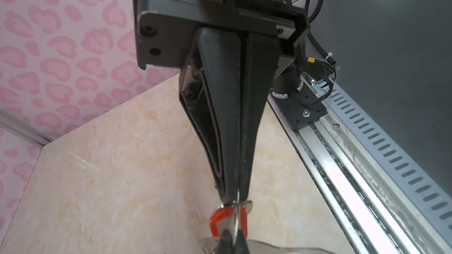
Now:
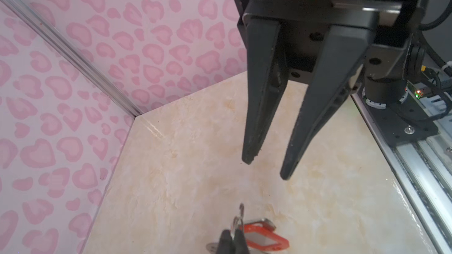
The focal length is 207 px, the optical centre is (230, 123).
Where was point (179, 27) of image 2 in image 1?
[83, 38]
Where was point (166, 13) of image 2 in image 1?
[64, 23]
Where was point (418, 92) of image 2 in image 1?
[313, 81]
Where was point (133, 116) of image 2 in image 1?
[40, 145]
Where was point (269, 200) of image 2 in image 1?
[194, 206]
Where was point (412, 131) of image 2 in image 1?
[308, 114]
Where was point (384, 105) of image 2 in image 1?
[286, 95]
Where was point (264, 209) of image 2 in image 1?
[188, 217]
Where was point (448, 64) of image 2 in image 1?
[329, 54]
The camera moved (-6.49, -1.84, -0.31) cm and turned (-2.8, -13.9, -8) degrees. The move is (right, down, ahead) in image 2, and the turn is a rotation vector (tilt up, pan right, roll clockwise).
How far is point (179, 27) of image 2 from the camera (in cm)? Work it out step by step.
Match in image 1: (83, 38)
Lens distortion: small, but non-square pixels can throw off triangulation
Depth by eye ~ 64.2 cm
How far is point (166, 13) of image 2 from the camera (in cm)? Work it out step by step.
Match in image 1: (64, 23)
Lens distortion: small, but non-square pixels can throw off triangulation
Depth by eye ~ 61.3 cm
